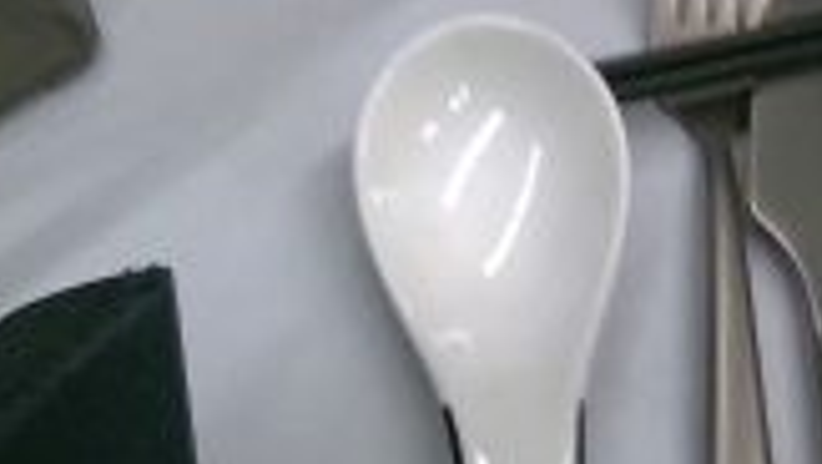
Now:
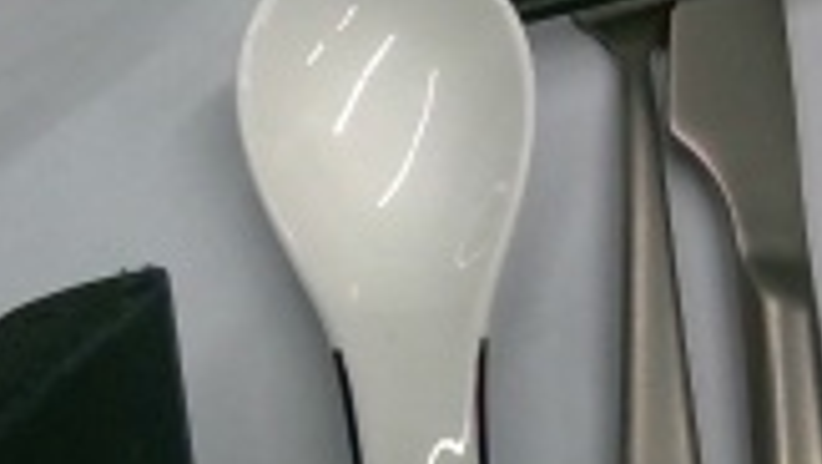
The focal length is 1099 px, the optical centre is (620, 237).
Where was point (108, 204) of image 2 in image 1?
[225, 258]
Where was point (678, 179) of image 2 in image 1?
[758, 258]
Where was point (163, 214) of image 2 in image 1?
[275, 269]
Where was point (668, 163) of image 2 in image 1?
[748, 243]
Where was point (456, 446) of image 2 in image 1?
out of view
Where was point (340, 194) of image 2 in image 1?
[447, 259]
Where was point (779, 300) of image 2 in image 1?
out of view
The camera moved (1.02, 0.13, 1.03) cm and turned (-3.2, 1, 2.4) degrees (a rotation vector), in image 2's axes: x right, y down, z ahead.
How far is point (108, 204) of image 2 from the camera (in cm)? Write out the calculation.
Same point in image 1: (225, 258)
Lens distortion: small
With the camera's turn undone = (225, 258) rotated by (3.2, -1, -2.4) degrees = (203, 214)
Parallax in x = 203 - 108 = 95 px
Pixels from centre = 203 - 620 = -417 px
Depth = (focal length * move right - pixels from centre * move ahead) / parallax = (1099 * 1.02 - (-417) * 1.03) / 95 = (1120.98 - (-429.51)) / 95 = 1550.49 / 95 = 16.3 cm
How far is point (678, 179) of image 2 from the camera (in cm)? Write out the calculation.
Same point in image 1: (758, 258)
Lens distortion: small
With the camera's turn undone = (758, 258) rotated by (3.2, -1, -2.4) degrees = (738, 191)
Parallax in x = 738 - 678 = 60 px
Pixels from centre = 738 - 620 = 118 px
Depth = (focal length * move right - pixels from centre * move ahead) / parallax = (1099 * 1.02 - 118 * 1.03) / 60 = (1120.98 - 121.54) / 60 = 999.44 / 60 = 16.7 cm
